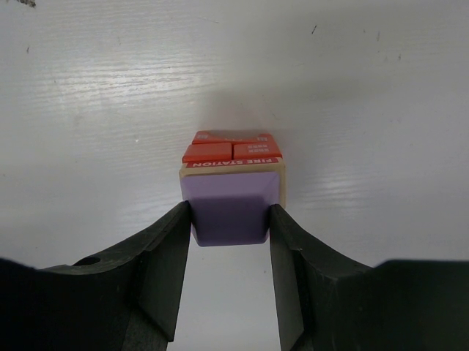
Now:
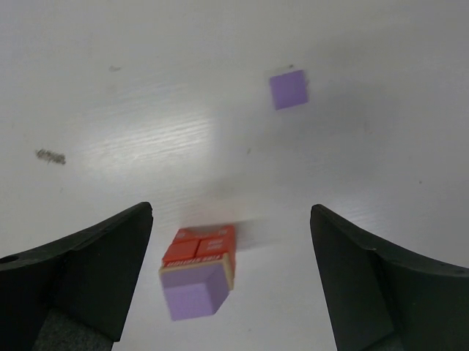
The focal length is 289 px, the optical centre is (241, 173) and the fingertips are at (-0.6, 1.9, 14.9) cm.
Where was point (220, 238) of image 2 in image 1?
[261, 143]
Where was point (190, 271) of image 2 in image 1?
[233, 176]
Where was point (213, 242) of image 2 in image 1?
[254, 146]
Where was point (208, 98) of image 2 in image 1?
out of view
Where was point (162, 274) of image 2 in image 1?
[186, 177]
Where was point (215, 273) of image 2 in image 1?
[272, 181]
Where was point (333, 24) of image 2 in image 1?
out of view
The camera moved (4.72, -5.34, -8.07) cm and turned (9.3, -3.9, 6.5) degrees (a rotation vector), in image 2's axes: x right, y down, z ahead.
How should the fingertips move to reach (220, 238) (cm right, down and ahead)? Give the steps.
Same point in image 1: (261, 143)
Lens distortion: small
Without the rotation = (261, 143) rotated by (-9.3, 3.9, -6.5) degrees = (280, 187)
Shift in x = 280 − 220 = 60 px
Pixels from centre = 280 − 241 = 39 px
Depth = (focal length × move right − pixels from centre × move ahead) / shift = (289 × 4.72 − 39 × (-8.07)) / 60 = (1364.08 − (-314.73)) / 60 = 1678.81 / 60 = 28.0 cm
Right of the camera = (x − centre x) × depth / focal length = (220 − 241) × 28.0 / 289 = -2.0 cm
Down from the camera = (y − centre y) × depth / focal length = (238 − 173) × 28.0 / 289 = 6.3 cm
From the fingertips = (right, down, depth) − fingertips = (-2.0, 6.3, 28.0) − (-0.6, 1.9, 14.9) = (-1.4, 4.4, 13.1) cm
Is that point where the fingertips would close? no
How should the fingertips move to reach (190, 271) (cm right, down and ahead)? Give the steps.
Same point in image 1: (233, 176)
Lens distortion: small
Without the rotation = (233, 176) rotated by (-9.3, 3.9, -6.5) degrees = (256, 223)
Shift in x = 256 − 190 = 66 px
Pixels from centre = 256 − 241 = 15 px
Depth = (focal length × move right − pixels from centre × move ahead) / shift = (289 × 4.72 − 15 × (-8.07)) / 66 = (1364.08 − (-121.05)) / 66 = 1485.13 / 66 = 22.5 cm
Right of the camera = (x − centre x) × depth / focal length = (190 − 241) × 22.5 / 289 = -4.0 cm
Down from the camera = (y − centre y) × depth / focal length = (271 − 173) × 22.5 / 289 = 7.6 cm
From the fingertips = (right, down, depth) − fingertips = (-4.0, 7.6, 22.5) − (-0.6, 1.9, 14.9) = (-3.4, 5.7, 7.6) cm
Is that point where the fingertips would close? no
